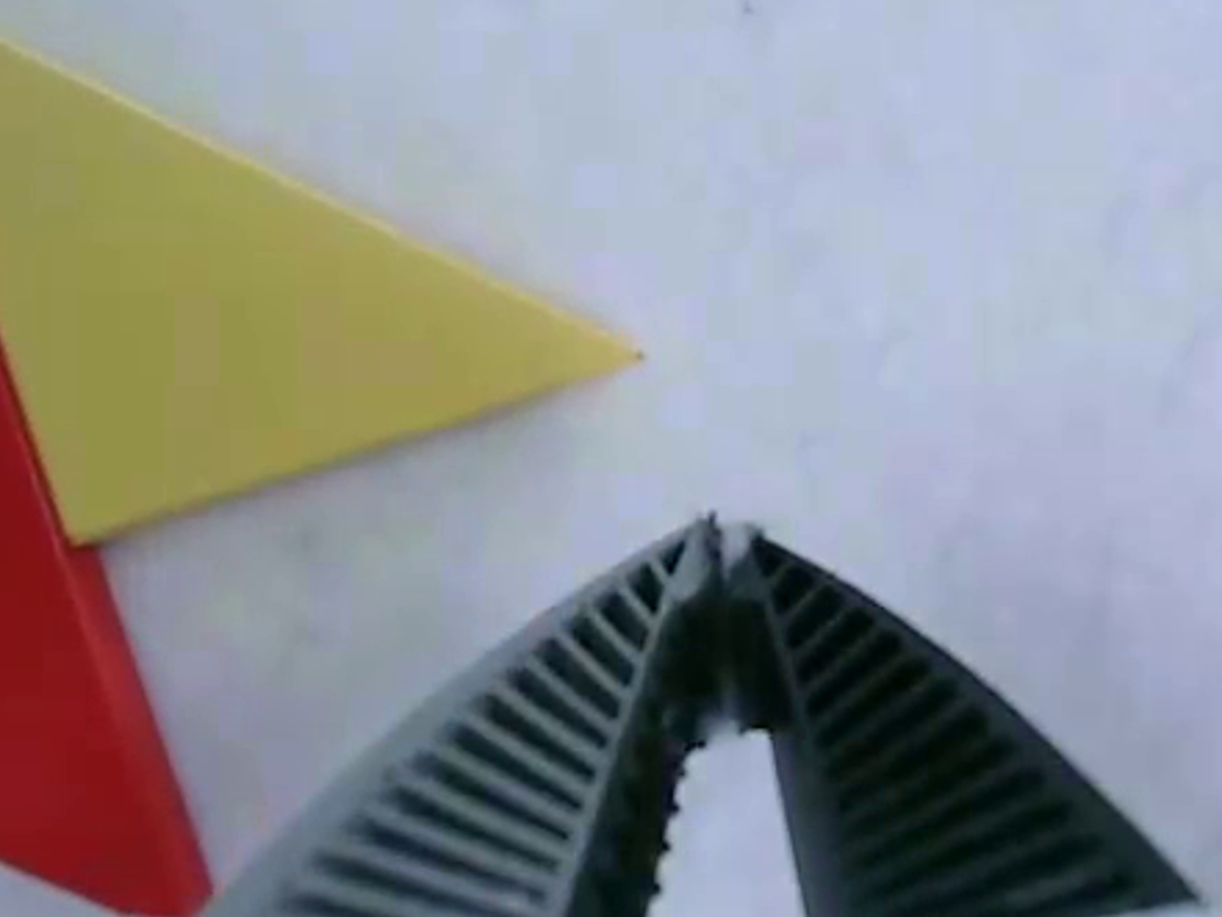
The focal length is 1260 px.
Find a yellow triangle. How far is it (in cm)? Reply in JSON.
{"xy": [214, 328], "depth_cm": 13.7}
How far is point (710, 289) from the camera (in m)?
0.148
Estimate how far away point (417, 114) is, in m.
0.145
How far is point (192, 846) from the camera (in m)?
0.142
